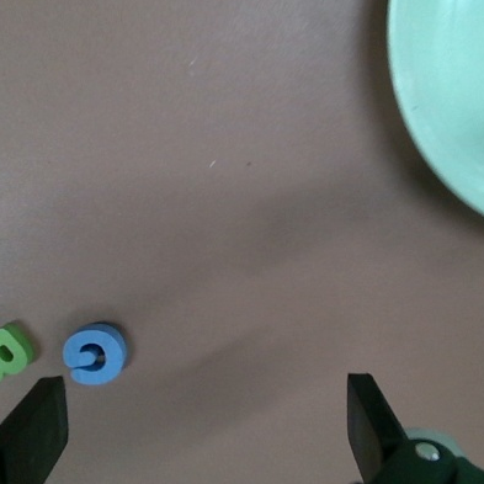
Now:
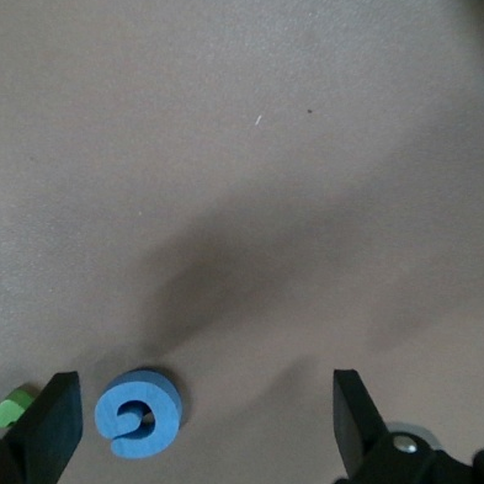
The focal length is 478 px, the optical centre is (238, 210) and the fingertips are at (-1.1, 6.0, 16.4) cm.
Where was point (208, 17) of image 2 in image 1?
[189, 88]
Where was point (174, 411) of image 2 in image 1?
[120, 356]
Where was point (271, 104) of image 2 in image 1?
[223, 154]
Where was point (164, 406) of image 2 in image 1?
[114, 350]
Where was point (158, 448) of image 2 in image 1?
[104, 380]
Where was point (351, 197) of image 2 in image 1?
[269, 227]
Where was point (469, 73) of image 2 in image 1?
[362, 156]
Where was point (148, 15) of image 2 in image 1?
[148, 79]
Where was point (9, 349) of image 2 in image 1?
[8, 293]
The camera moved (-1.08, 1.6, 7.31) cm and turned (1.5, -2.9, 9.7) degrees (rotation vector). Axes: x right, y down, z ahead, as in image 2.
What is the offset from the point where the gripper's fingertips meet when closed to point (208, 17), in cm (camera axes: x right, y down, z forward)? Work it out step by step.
In image 1: (189, 88)
Lens distortion: small
Without the rotation = (189, 88) rotated by (-1.5, 2.9, -9.7) degrees = (195, 110)
Disparity in y = 110 - 17 = 93 px
Pixels from centre = 110 - 210 = -100 px
Depth = (focal length * move down - pixels from centre * move ahead) / disparity = (478 * 1.6 - (-100) * 7.31) / 93 = (764.8 - (-731)) / 93 = 1495.8 / 93 = 16.1 cm
Right of the camera = (x - centre x) * depth / focal length = (208 - 238) * 16.1 / 478 = -1.0 cm
Down from the camera = (y - centre y) * depth / focal length = (17 - 210) * 16.1 / 478 = -6.5 cm
Offset = (right, down, depth) - fingertips = (-1.0, -6.5, 16.1) - (-1.1, 6.0, 16.4) = (0.1, -12.5, -0.3) cm
Between the fingers? no
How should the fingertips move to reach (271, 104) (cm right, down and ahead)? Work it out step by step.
In image 1: (223, 154)
Lens distortion: small
Without the rotation = (223, 154) rotated by (-1.5, 2.9, -9.7) degrees = (239, 168)
Disparity in y = 168 - 104 = 64 px
Pixels from centre = 168 - 210 = -42 px
Depth = (focal length * move down - pixels from centre * move ahead) / disparity = (478 * 1.6 - (-42) * 7.31) / 64 = (764.8 - (-307.02)) / 64 = 1071.82 / 64 = 16.7 cm
Right of the camera = (x - centre x) * depth / focal length = (271 - 238) * 16.7 / 478 = 1.2 cm
Down from the camera = (y - centre y) * depth / focal length = (104 - 210) * 16.7 / 478 = -3.7 cm
Offset = (right, down, depth) - fingertips = (1.2, -3.7, 16.7) - (-1.1, 6.0, 16.4) = (2.3, -9.7, 0.3) cm
Between the fingers? no
